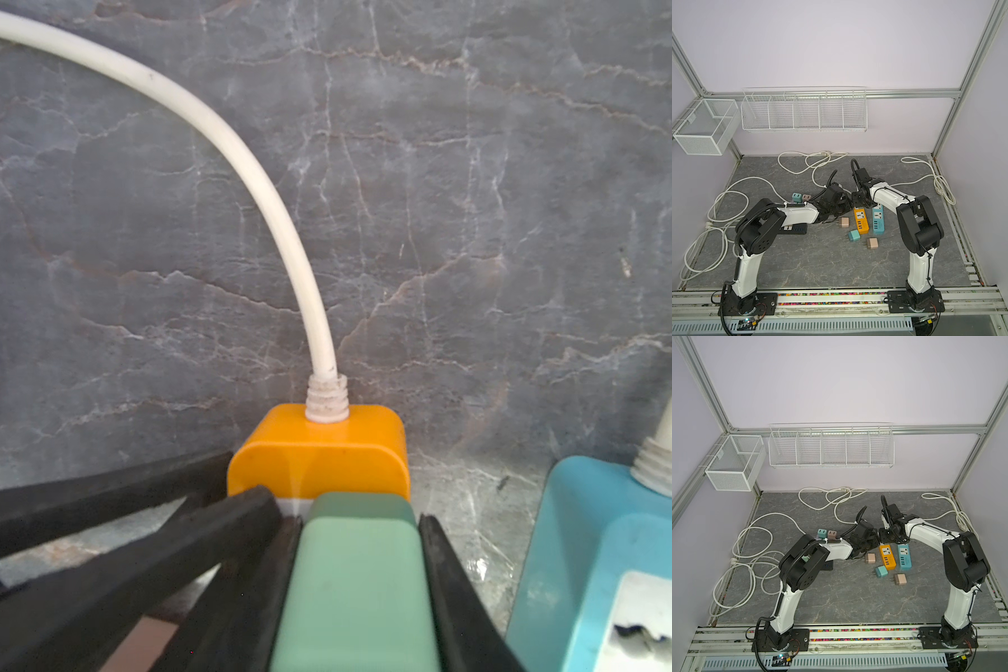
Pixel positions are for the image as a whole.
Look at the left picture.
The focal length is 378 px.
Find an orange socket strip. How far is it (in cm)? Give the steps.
Pixel: (319, 449)
Edge pixels: (237, 452), (406, 452)
Size in pixels = 406 - 237 = 169 px
Real size ~ 4.5 cm
Distance from the camera = focal length * real size / size in pixels = 378 * 4.5 / 169 = 10.1 cm
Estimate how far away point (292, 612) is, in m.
0.064
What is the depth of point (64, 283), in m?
0.135
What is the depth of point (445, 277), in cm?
12.2
